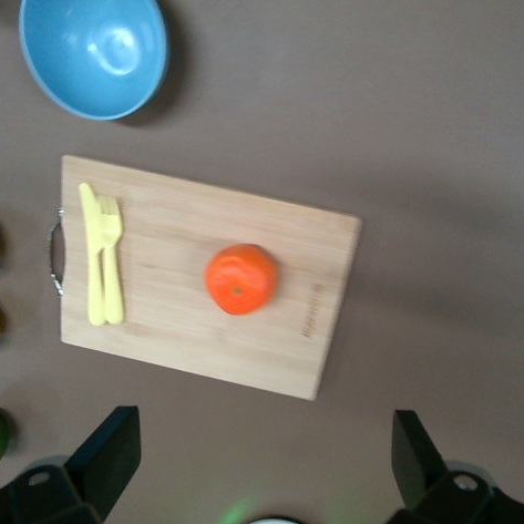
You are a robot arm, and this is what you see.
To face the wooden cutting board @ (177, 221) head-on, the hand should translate 4.7 inches to the left and 3.5 inches up.
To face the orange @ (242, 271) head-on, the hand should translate 1.7 inches to the left and 1.5 inches up.
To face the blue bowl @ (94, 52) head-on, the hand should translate 7.4 inches to the left and 10.0 inches up.
